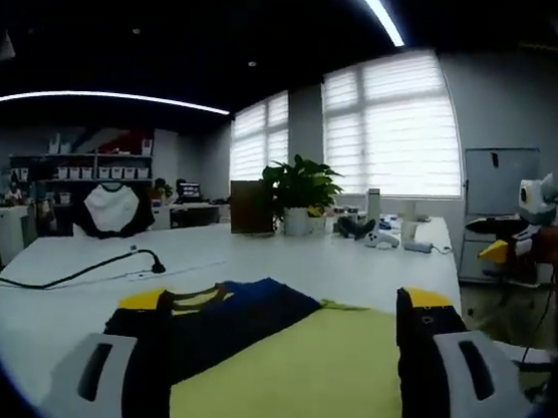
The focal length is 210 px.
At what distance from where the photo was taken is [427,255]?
1.801 feet

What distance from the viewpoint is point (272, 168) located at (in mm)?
978

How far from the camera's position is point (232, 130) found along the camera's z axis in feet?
14.095

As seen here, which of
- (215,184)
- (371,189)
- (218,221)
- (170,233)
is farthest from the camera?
(215,184)

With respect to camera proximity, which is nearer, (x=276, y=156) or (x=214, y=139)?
(x=276, y=156)

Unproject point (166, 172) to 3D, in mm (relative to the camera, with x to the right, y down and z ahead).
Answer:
(-2735, -841, 4530)

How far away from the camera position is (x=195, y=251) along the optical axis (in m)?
0.657

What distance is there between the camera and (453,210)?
1.592 metres

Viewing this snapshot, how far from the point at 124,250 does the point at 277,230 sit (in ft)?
2.419

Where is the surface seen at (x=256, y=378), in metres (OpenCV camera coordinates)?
(-0.026, 0.181, 0.170)

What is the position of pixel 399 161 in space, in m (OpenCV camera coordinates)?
(1.338, -0.512, 2.023)

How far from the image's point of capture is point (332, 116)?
2.590 metres

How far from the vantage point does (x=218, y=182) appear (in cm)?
468.0

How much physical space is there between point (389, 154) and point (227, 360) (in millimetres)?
2447

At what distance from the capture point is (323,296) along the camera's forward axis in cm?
36.9

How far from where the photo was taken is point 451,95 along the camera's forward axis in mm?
1455

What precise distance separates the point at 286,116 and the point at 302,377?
3431 millimetres

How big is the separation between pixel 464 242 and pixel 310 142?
2.333 metres

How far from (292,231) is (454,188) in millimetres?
1860

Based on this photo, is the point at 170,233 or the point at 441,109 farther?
the point at 441,109

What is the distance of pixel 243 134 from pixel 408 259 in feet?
13.266

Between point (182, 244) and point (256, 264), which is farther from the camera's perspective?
point (182, 244)

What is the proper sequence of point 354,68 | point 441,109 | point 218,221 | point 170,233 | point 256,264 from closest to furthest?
point 256,264, point 170,233, point 441,109, point 354,68, point 218,221
